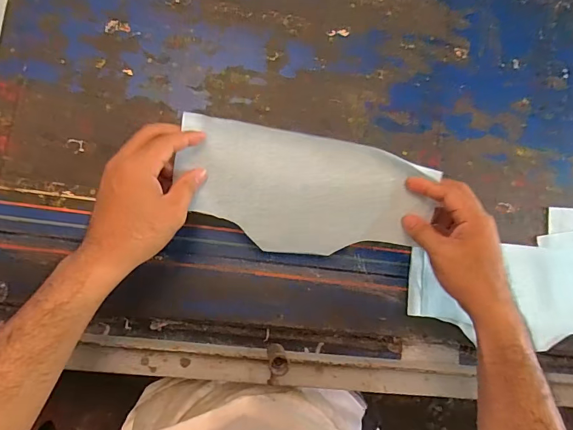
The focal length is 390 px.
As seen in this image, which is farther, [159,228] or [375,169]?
[375,169]

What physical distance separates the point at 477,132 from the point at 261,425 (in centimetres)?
43.8

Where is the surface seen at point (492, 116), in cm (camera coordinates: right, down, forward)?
(27.6, -13.2, 52.0)

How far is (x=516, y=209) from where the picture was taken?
0.51 meters

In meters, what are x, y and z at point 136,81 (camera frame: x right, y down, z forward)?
(-0.177, -0.158, 0.468)

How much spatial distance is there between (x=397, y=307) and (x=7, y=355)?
0.39m

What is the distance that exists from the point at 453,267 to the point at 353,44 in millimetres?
312

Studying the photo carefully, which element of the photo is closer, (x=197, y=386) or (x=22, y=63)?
(x=22, y=63)

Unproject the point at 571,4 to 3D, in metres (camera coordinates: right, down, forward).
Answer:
(0.399, -0.294, 0.543)

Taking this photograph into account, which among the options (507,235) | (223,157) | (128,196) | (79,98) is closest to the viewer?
(128,196)

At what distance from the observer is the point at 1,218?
0.43 m

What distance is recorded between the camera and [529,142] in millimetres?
524

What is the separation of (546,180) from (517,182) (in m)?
0.04

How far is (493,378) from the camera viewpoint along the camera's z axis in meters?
0.35

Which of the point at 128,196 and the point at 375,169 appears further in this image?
the point at 375,169

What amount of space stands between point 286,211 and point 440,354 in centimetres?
26.9

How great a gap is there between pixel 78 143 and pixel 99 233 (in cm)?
17.0

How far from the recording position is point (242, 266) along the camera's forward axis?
46.5cm

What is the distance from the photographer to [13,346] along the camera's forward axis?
0.976 ft

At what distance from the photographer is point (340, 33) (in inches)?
19.90

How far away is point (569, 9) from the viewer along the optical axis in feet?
1.78

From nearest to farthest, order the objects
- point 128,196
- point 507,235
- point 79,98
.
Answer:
point 128,196 < point 79,98 < point 507,235

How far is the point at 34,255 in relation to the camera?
43.6 centimetres
